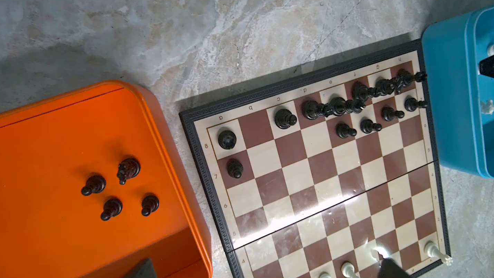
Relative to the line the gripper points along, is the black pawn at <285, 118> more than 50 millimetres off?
No.
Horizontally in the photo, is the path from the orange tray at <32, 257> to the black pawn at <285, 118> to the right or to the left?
Right.
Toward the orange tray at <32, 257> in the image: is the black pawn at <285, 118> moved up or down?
Down.
